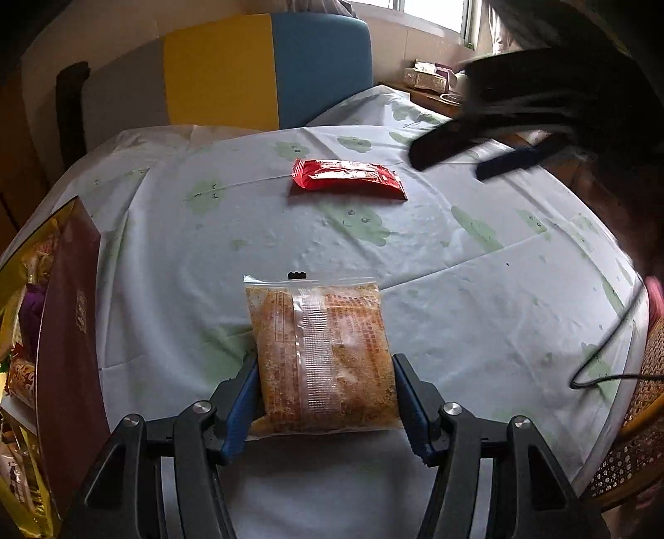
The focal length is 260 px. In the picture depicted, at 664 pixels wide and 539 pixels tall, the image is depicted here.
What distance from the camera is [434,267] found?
0.583 ft

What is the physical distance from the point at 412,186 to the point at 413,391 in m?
0.236

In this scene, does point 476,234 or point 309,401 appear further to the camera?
point 476,234

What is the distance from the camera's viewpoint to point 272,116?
766 millimetres

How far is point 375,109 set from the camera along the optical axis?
0.751m

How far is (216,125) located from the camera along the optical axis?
0.718m

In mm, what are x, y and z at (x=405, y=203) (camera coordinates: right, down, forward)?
(71, -66, 238)

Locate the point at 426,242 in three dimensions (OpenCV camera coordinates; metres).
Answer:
(0.077, -0.023, 0.198)

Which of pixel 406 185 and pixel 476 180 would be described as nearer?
pixel 406 185

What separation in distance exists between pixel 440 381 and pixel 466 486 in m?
0.084

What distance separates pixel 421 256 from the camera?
186 mm

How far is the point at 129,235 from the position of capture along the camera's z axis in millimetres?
176

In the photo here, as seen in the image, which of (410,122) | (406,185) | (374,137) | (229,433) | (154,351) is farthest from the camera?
(410,122)

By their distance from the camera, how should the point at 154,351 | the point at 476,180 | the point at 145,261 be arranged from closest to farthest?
the point at 154,351 < the point at 145,261 < the point at 476,180

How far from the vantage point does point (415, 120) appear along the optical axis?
64.7 cm

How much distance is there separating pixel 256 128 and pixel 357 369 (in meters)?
0.909

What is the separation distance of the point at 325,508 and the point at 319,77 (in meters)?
1.026

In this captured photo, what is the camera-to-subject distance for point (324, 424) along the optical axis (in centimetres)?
8.4

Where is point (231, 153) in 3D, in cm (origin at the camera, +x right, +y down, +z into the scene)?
(-13.2, -15.8, 30.0)

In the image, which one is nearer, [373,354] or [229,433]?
[229,433]

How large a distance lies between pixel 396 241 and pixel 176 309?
0.165m

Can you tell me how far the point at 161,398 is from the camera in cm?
9.6

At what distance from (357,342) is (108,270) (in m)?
0.202
